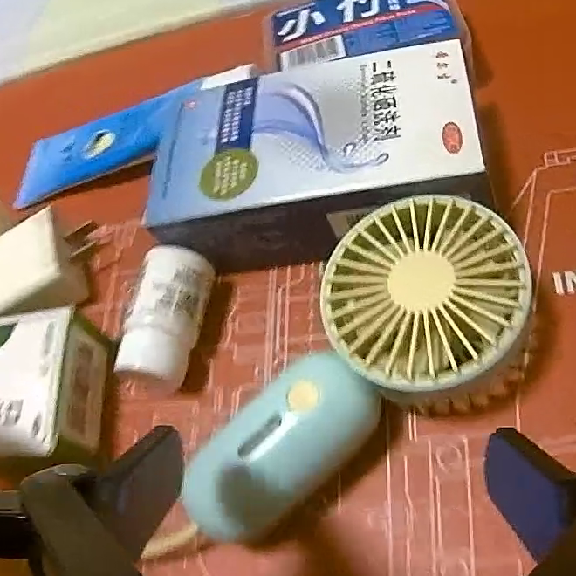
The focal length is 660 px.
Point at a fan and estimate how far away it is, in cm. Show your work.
Pixel: (424, 287)
Edges: (321, 304), (531, 304)
Apparent size = 531 - 321 = 210 px
True size ≈ 6.1 cm
Depth = focal length * true size / apparent size = 660 * 6.1 / 210 = 19.2 cm
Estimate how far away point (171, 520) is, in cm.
20.8
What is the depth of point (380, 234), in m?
0.204
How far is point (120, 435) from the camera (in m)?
0.230
